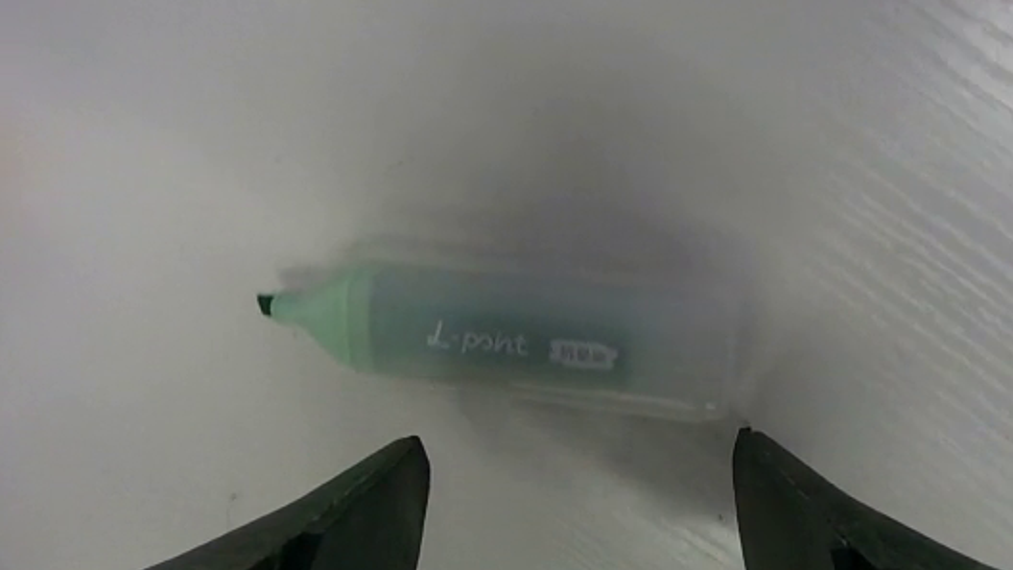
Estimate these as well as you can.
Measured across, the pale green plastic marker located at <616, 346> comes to 2.2 centimeters.
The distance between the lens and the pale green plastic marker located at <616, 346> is 14.6 centimeters.
